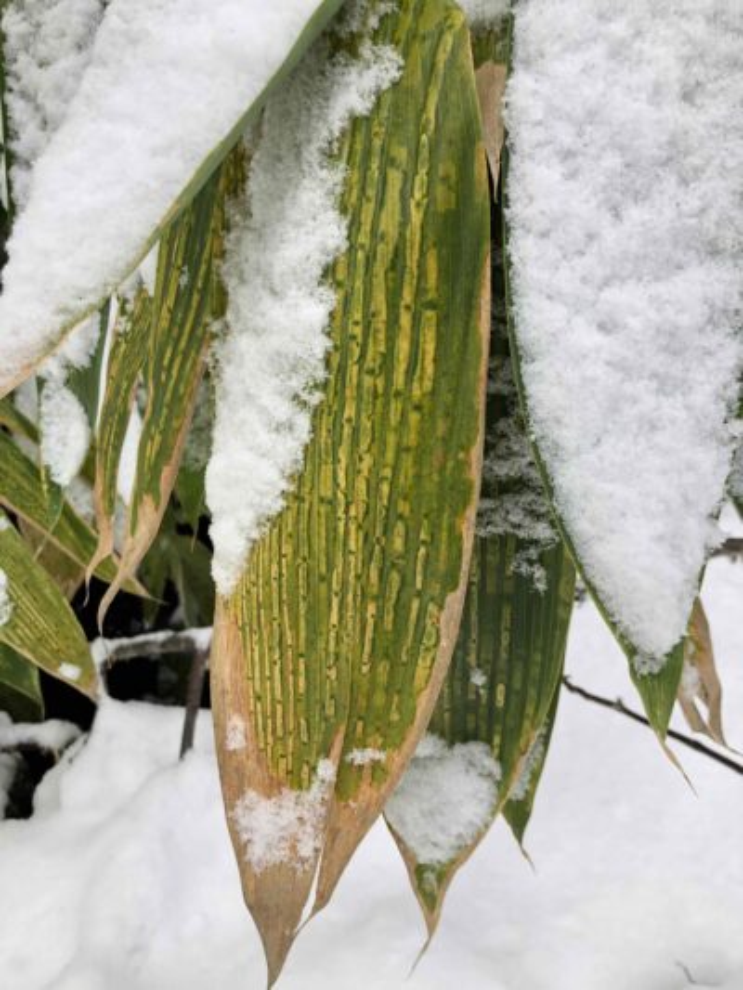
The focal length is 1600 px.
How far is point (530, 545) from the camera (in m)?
0.375
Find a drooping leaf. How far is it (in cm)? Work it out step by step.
Position in the image: (493, 651)
Edge pixels: (431, 935), (498, 244)
Span in pixels = sqrt((498 - 431)^2 + (935 - 244)^2) = 694 px
Real span ≈ 17.0 cm
Distance from the camera = focal length * real span / span in pixels = 1600 * 17.0 / 694 = 39.2 cm
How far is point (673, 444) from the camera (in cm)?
30.5
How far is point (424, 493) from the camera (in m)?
0.332
